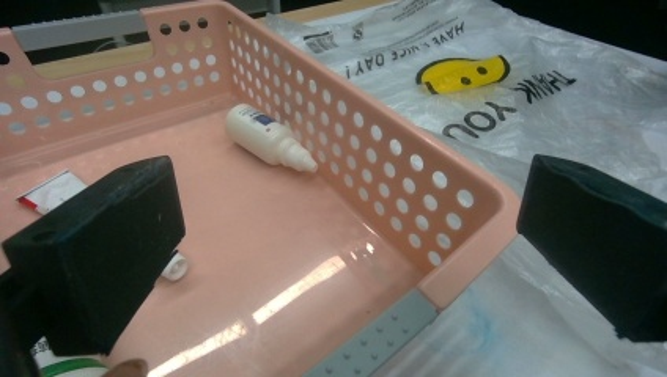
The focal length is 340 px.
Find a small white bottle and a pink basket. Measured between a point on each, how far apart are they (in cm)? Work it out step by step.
Small white bottle: at (268, 137), depth ≈ 24.4 cm
Pink basket: at (409, 178), depth ≈ 18.0 cm
Gap across the image ≈ 9.2 cm
Depth gap = 24.4 − 18.0 = 6.4 cm
Distance = √(gap across the image² + depth gap²) = √(9.2² + 6.4²) = 11.2 cm
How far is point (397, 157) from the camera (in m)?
0.182
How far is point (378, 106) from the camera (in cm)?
18.2
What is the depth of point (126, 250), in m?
0.063
